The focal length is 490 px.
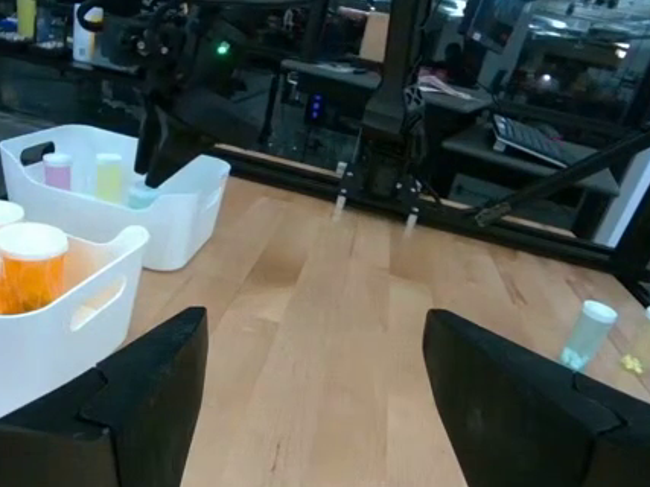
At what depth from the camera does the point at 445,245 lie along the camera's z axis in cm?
69.3

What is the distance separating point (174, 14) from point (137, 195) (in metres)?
0.226

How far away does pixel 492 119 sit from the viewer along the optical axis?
123.4 cm

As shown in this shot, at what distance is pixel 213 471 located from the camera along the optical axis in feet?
0.891

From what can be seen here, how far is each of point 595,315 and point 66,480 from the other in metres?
0.482

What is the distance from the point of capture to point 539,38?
9.020ft

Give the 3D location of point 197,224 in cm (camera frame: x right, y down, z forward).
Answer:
(-12.3, -1.8, 46.1)

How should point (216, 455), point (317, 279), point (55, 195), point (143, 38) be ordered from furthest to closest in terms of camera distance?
point (317, 279)
point (55, 195)
point (143, 38)
point (216, 455)

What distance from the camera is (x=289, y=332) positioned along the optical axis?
1.363 feet

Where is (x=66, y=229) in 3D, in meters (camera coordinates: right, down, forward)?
(-0.238, -0.013, 0.429)

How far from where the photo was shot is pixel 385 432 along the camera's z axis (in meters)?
0.337

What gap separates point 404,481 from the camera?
30.2 centimetres

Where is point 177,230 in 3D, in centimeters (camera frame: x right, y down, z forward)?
(-13.4, -1.2, 43.4)

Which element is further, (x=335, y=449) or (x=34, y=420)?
(x=335, y=449)

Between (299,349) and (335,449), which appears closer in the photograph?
(335,449)

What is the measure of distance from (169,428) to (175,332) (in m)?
0.017

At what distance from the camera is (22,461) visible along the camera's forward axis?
41 mm

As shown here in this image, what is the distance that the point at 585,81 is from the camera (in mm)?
2760

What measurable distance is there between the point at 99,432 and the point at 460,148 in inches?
43.24

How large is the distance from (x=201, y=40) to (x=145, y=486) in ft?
1.278

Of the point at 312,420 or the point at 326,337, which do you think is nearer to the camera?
the point at 312,420

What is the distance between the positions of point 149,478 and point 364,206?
690 millimetres

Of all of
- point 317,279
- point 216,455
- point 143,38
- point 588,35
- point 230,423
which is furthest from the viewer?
point 588,35
